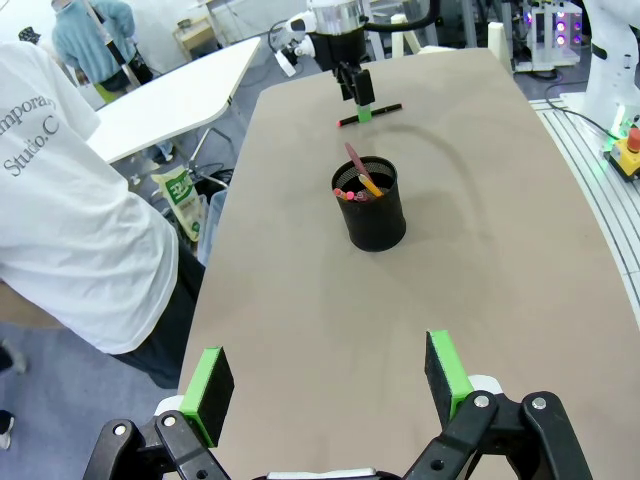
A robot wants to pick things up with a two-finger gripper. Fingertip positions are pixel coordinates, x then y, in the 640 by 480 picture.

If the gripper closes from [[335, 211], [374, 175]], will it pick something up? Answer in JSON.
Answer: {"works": true}

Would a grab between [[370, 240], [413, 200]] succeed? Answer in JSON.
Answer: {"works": false, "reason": "misses"}

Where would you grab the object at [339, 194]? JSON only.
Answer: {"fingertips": [[333, 210], [376, 176]]}

